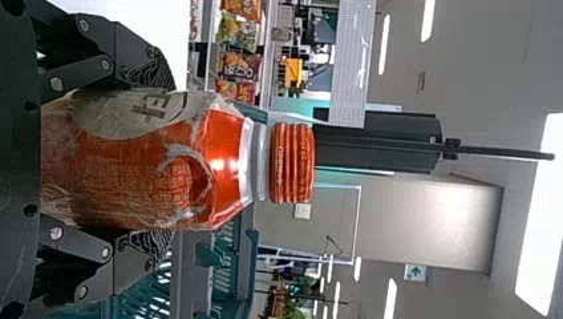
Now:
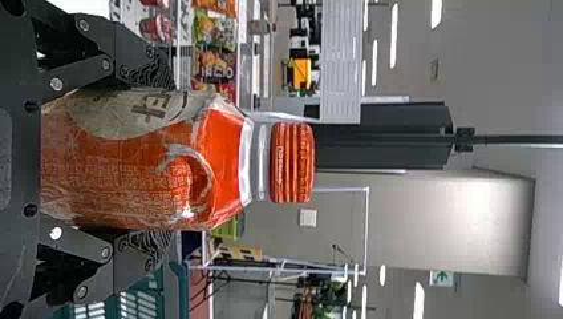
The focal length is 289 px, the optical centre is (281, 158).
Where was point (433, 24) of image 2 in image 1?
[423, 38]
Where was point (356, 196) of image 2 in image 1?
[349, 193]
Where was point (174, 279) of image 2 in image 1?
[248, 242]
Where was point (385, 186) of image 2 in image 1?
[375, 186]
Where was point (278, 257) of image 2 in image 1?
[273, 245]
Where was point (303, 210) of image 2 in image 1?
[298, 204]
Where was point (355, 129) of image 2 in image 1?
[355, 133]
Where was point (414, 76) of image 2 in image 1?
[402, 85]
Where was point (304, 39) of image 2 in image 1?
[297, 38]
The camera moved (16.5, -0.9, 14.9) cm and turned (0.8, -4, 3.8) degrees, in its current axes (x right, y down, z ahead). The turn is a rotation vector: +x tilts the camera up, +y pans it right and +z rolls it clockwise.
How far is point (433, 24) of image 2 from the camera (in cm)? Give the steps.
In image 1: (423, 38)
Lens distortion: small
With the camera's turn undone = (423, 38) rotated by (-0.8, 4, -3.8) degrees = (439, 28)
Disparity in x = 439 - 433 = 6 px, too small to triangulate
Depth ≈ 386.9 cm
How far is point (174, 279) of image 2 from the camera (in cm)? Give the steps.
In image 1: (248, 242)
Lens distortion: small
With the camera's turn undone = (248, 242) rotated by (-0.8, 4, -3.8) degrees = (274, 247)
Disparity in x = 274 - 174 = 100 px
Pixels from centre = 274 - 281 = -7 px
Depth = (focal length * move right - pixels from centre * move ahead) / disparity = (289 * 16.5 - (-7) * 14.9) / 100 = (4768.5 - (-104.3)) / 100 = 4872.8 / 100 = 48.7 cm
